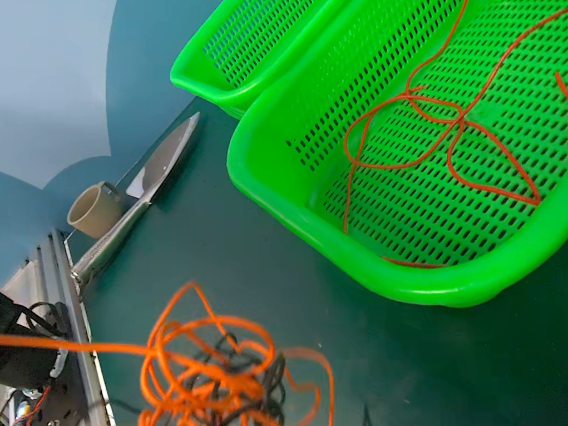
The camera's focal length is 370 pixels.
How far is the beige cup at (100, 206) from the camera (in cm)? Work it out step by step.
Actual size ≈ 7.9 cm
Edge pixels: (80, 231), (115, 188)
Size in the image = √((115 − 80)² + (231 − 188)²) = 55 px
Depth = focal length × actual size ÷ size in the image = 370 × 7.9 ÷ 55 = 53.1 cm
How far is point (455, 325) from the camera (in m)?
0.26
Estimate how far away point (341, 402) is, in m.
0.28
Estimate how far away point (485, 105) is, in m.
0.33
